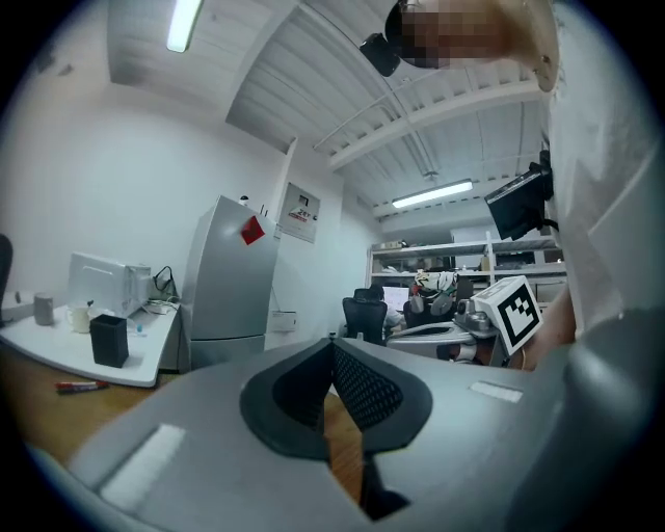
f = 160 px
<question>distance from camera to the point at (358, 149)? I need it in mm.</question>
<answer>1713 mm from the camera.</answer>
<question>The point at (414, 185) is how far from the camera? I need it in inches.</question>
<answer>Somewhere near 95.1 in.</answer>
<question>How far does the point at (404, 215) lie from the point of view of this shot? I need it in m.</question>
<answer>Around 3.326 m.</answer>
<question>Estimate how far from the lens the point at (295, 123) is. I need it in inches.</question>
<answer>It's 59.7 in away.</answer>
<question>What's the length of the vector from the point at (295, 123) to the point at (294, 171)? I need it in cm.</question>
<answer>Roughly 67.0 cm in a straight line.</answer>
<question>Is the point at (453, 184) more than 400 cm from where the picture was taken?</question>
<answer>No.</answer>
